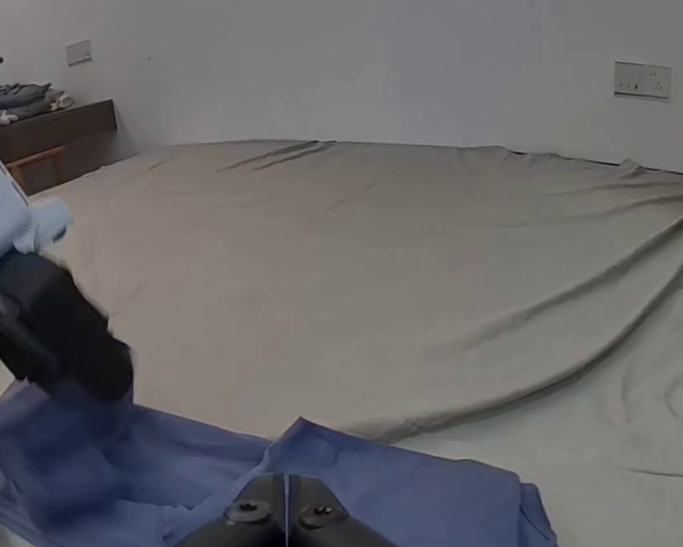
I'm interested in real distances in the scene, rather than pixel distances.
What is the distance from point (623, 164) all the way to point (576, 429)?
1.164 m

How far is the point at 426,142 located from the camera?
4.788ft

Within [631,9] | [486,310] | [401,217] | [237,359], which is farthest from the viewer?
[631,9]

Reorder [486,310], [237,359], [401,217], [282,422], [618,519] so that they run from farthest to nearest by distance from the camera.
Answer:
[401,217] > [486,310] > [237,359] > [282,422] > [618,519]

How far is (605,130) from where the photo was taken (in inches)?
48.75

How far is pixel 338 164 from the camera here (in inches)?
50.08

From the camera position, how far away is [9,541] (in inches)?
9.92

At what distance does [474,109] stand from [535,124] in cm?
19.0

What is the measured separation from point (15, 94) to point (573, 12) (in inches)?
82.95

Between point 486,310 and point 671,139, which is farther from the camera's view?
point 671,139

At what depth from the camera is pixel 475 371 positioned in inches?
17.28

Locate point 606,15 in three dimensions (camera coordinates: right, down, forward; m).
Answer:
(0.768, -0.721, 1.094)

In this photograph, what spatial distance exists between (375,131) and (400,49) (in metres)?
0.279

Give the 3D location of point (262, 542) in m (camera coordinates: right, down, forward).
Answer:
(-0.013, 0.048, 0.076)

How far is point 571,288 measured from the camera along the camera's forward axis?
570 millimetres

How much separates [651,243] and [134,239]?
91.2 cm

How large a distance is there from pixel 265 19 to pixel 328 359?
1.388 m

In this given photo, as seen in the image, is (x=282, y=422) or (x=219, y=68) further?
(x=219, y=68)

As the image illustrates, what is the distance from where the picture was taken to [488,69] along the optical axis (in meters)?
1.292

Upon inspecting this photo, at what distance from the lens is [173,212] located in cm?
97.3

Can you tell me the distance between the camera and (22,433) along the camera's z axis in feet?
0.842

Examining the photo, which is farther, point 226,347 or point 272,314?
point 272,314

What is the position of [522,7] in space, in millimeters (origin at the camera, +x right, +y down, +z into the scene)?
(539, -757, 1178)
